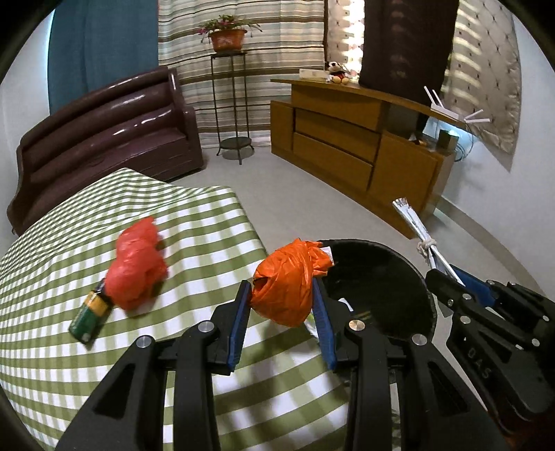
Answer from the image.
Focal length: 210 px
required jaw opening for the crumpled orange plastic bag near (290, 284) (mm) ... 31
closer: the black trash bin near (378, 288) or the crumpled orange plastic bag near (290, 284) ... crumpled orange plastic bag
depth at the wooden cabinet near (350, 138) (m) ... 1.059
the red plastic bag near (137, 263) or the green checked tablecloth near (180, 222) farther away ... green checked tablecloth
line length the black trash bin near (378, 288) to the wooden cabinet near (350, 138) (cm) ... 99.1
